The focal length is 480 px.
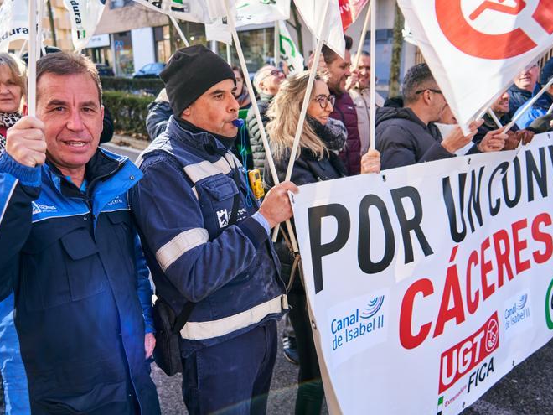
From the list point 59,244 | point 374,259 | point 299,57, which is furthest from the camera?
point 299,57

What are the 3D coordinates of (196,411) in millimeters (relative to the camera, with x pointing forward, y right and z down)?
(1788, -301, 763)

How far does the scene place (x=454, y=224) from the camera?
234 cm

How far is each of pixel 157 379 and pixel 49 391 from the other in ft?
5.98

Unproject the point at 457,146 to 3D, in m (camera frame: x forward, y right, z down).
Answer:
(2.53, 0.92, -0.31)

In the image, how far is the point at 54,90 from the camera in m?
1.39

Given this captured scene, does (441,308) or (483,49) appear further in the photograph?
(441,308)

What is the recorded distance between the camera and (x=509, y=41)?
5.49 feet

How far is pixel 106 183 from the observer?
1.49 metres

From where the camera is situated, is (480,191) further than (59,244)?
Yes

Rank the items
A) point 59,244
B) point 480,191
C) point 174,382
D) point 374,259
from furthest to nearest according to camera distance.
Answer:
point 174,382, point 480,191, point 374,259, point 59,244

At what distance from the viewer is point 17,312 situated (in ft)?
4.27

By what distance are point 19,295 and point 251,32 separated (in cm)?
2716

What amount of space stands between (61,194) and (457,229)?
5.84ft

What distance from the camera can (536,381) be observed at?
306cm

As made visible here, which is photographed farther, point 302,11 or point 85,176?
point 302,11

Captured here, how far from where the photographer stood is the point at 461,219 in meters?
2.38

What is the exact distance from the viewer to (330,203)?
6.31ft

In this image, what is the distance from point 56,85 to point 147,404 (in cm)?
105

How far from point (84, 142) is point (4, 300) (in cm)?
51

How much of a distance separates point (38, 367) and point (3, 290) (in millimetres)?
259

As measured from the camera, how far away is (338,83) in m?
3.70

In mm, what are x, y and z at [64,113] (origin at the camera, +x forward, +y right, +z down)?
(1415, -639, -284)
